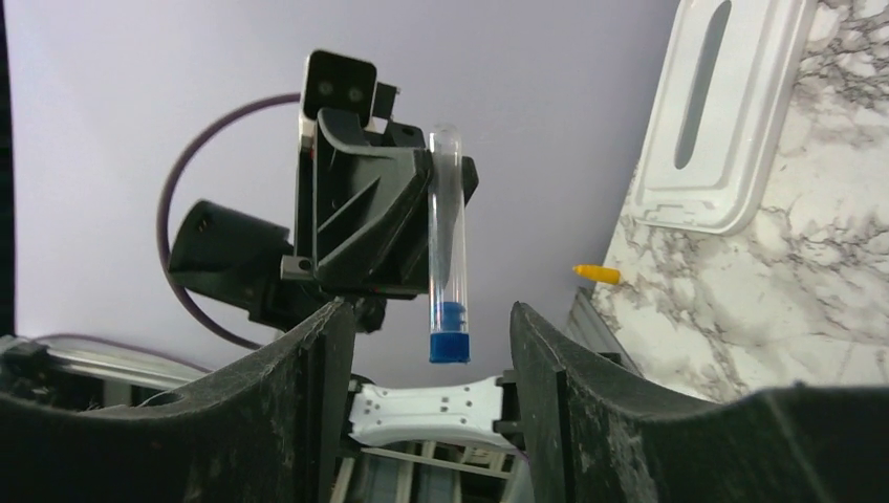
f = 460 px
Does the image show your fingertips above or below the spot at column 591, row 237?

Below

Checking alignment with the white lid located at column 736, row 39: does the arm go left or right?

Right

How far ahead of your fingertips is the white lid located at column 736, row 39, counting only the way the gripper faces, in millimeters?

345 mm

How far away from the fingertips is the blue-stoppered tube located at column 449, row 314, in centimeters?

1.2 cm

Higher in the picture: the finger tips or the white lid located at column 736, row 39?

The white lid located at column 736, row 39

